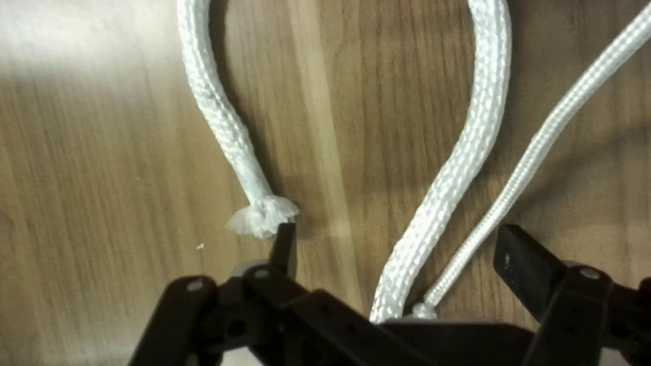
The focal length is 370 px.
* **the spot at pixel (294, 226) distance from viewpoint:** 15.1 cm
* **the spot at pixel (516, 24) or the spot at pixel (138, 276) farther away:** the spot at pixel (138, 276)
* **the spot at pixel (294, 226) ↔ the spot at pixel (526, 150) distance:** 10.5 cm
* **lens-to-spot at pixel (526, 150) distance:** 16.1 cm
